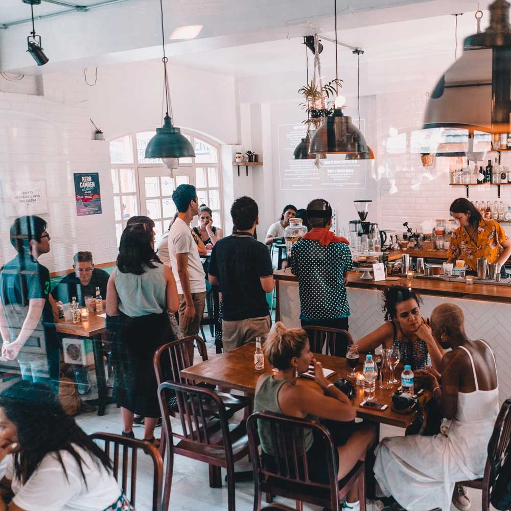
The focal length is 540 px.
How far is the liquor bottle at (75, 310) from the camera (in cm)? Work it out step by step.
Endpoints: (73, 296), (77, 322)
True size ≈ 21.4 cm
Size in pixels = √((77 − 73)² + (322 − 296)²) = 26 px
Distance from the camera = focal length × true size / size in pixels = 540 × 21.4 / 26 = 444.5 cm
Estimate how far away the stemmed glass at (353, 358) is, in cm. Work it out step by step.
Endpoints: (352, 344), (352, 377)
True size ≈ 19.3 cm
Size in pixels = 377 − 344 = 33 px
Distance from the camera = focal length × true size / size in pixels = 540 × 19.3 / 33 = 315.8 cm
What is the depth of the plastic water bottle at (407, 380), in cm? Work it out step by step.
Endpoints: (408, 365), (408, 395)
True size ≈ 16.0 cm
Size in pixels = 395 − 365 = 30 px
Distance from the camera = focal length × true size / size in pixels = 540 × 16.0 / 30 = 288.0 cm
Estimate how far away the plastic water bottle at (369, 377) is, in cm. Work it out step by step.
Endpoints: (369, 354), (371, 399)
True size ≈ 24.0 cm
Size in pixels = √((371 − 369)² + (399 − 354)²) = 45 px
Distance from the camera = focal length × true size / size in pixels = 540 × 24.0 / 45 = 288.0 cm
